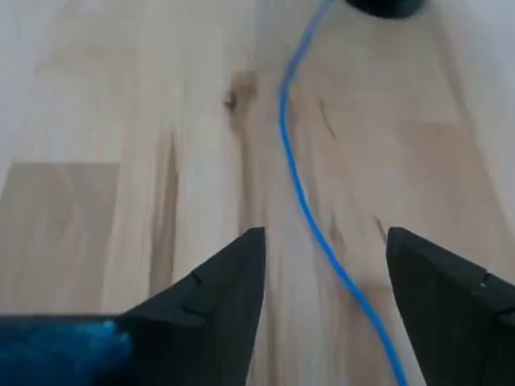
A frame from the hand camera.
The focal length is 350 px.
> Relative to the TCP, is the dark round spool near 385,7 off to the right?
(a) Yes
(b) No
a
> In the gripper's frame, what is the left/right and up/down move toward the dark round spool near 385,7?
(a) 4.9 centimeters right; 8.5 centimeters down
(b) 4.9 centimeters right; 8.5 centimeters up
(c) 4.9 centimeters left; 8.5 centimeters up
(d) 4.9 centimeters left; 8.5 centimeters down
b
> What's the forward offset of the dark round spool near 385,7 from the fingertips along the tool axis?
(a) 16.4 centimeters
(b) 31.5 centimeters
a
